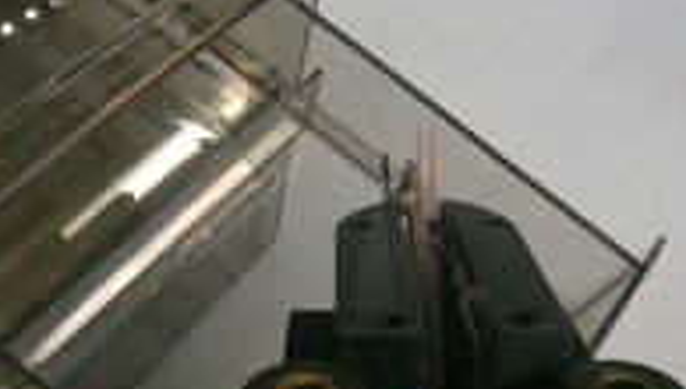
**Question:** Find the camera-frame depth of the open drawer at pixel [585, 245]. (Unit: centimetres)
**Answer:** about 12.3 cm

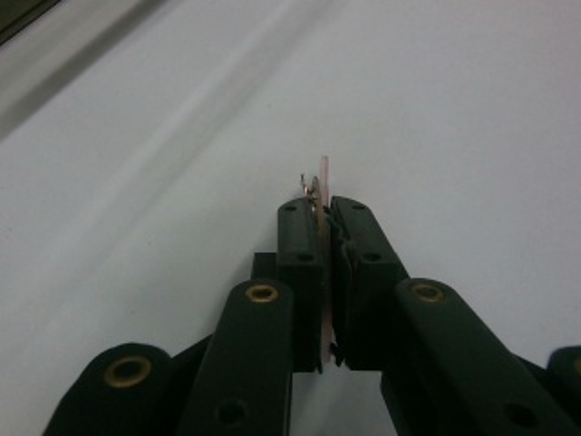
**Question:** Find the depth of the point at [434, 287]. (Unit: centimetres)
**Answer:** about 7.3 cm

